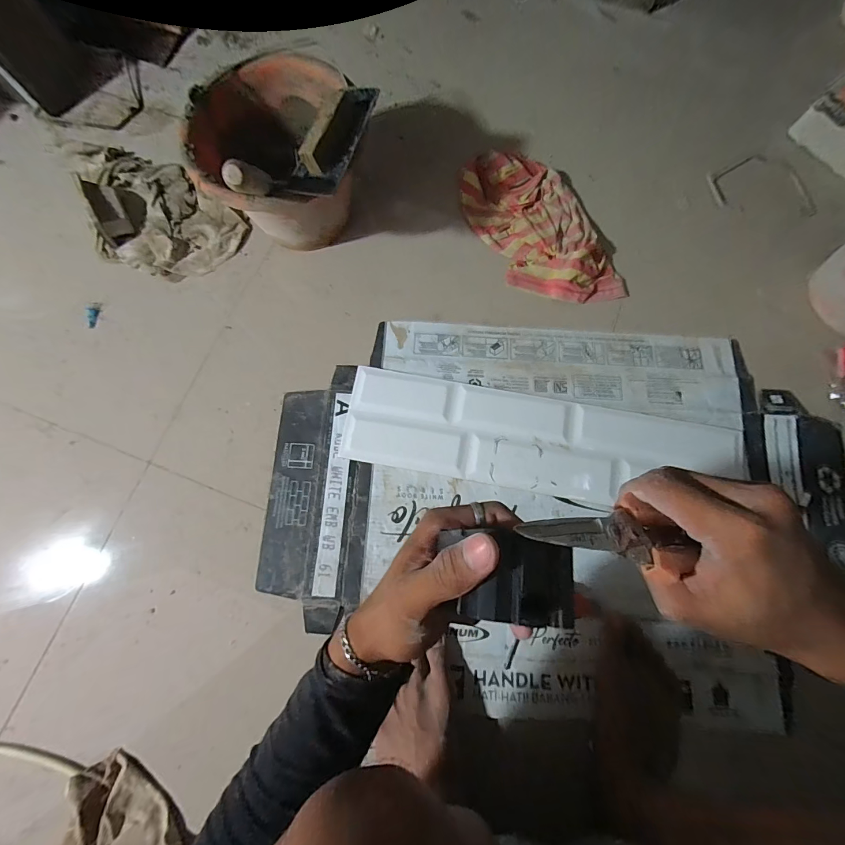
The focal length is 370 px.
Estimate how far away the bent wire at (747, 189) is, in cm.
64.9
